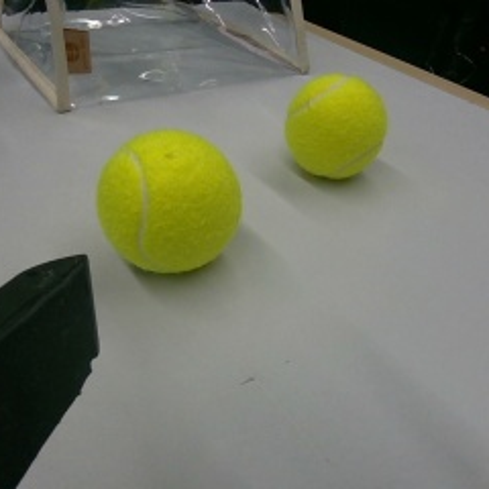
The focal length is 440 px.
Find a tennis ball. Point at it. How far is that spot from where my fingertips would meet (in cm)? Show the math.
Where the fingertips would meet: at (307, 269), depth: about 11.2 cm
Tennis ball: at (170, 200), depth: about 17.8 cm
Forward = object depth - fingertip depth = 17.8 - 11.2 = 6.6 cm
Right of the fingertips: about -5.0 cm
Down from the fingertips: about -2.4 cm
Total distance = sqrt(forward^2 + right^2 + down^2) = sqrt(6.6^2 + (-5.0)^2 + (-2.4)^2) = 8.6 cm
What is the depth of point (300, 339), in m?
0.198
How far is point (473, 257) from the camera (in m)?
0.255
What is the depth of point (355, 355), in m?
0.194
